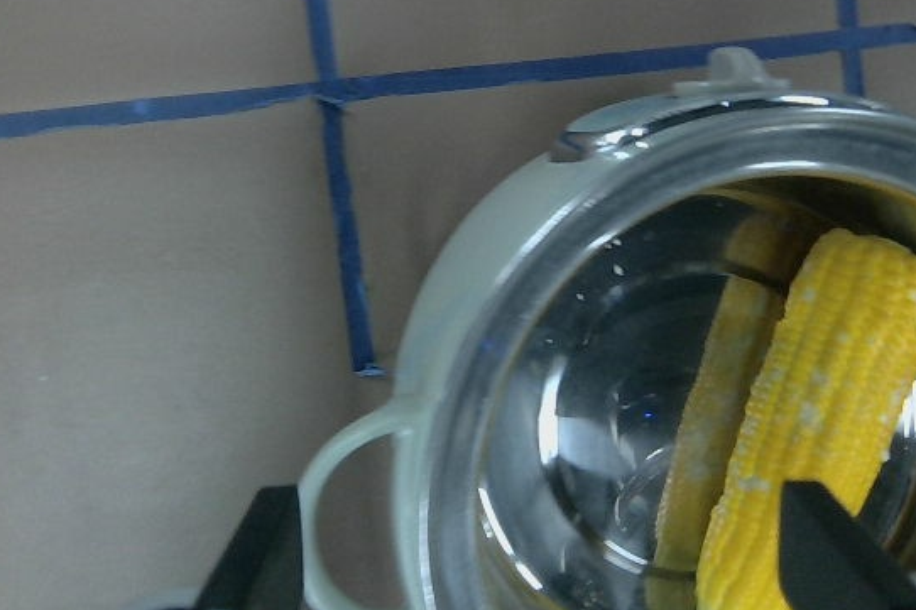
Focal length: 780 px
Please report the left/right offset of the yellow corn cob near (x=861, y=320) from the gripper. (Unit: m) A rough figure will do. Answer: It's 0.12 m to the right.
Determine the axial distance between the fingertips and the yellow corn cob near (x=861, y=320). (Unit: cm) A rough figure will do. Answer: Still 12 cm.
